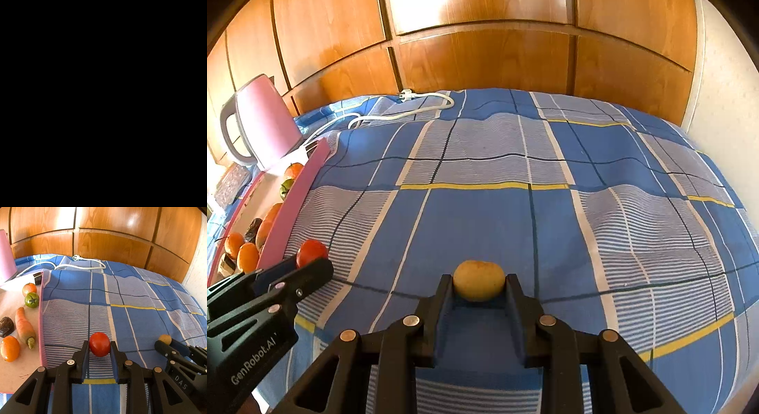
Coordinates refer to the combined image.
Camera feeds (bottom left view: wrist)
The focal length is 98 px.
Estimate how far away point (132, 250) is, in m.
0.38
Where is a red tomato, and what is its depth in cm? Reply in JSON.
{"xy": [99, 344], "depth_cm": 10.8}
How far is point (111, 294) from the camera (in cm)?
23.8
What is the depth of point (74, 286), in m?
0.24
